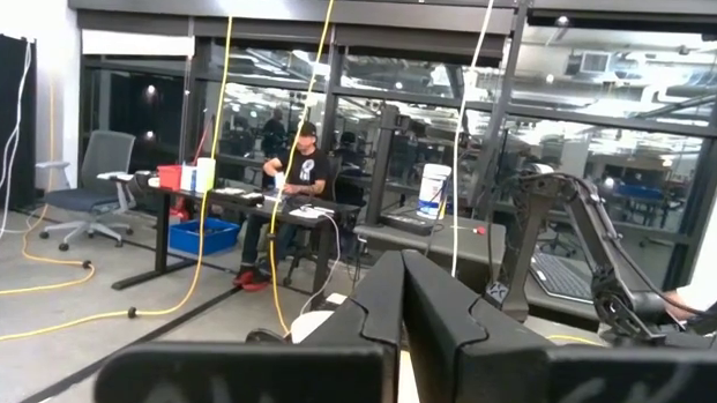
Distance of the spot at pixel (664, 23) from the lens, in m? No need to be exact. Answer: 2.8 m or so.
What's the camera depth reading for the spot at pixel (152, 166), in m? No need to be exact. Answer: About 4.2 m from the camera.
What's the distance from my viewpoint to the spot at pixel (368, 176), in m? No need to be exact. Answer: 3.6 m, roughly.
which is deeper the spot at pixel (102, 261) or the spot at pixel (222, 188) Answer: Probably the spot at pixel (102, 261).
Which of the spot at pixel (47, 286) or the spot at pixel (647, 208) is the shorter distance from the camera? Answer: The spot at pixel (47, 286) is closest.
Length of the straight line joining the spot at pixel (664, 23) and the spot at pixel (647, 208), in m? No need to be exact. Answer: Straight line: 1.4 m.
